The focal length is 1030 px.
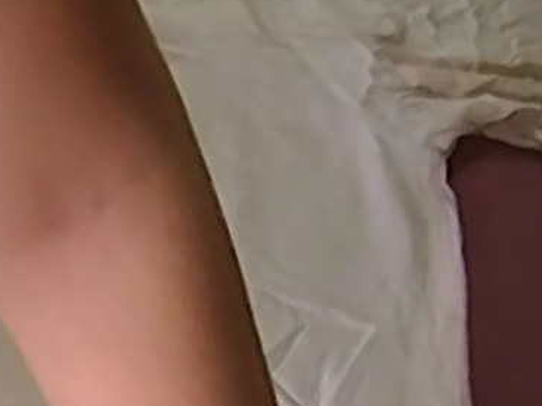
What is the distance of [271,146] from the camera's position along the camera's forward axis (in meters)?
0.574

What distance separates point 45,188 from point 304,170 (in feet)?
0.923

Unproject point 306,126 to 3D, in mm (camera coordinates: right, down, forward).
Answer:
(20, -44, 584)

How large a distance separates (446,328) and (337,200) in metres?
0.088

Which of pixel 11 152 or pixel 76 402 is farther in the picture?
pixel 76 402

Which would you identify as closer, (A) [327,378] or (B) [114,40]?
(B) [114,40]

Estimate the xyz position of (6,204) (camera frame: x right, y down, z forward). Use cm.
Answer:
(-7.8, 0.1, 30.1)

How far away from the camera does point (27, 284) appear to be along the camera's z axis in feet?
1.040

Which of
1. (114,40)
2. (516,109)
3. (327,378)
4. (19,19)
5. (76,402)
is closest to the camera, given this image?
(19,19)

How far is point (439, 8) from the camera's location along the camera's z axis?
0.654 metres

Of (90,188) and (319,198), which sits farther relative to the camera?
(319,198)

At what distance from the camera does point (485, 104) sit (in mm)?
582

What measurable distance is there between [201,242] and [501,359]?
24.7 centimetres

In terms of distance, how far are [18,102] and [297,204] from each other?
289 millimetres

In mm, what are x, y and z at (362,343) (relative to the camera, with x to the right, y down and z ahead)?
(45, 69, 522)

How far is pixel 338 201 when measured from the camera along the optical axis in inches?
22.03

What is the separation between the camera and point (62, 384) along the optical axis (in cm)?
33.1

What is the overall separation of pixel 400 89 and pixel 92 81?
0.327 m

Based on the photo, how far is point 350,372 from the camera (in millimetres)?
514

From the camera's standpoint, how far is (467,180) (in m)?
0.571

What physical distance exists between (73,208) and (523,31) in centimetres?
41.5

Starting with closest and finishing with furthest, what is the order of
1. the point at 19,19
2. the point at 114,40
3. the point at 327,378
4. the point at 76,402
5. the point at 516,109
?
the point at 19,19, the point at 114,40, the point at 76,402, the point at 327,378, the point at 516,109

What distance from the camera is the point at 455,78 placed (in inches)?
23.43
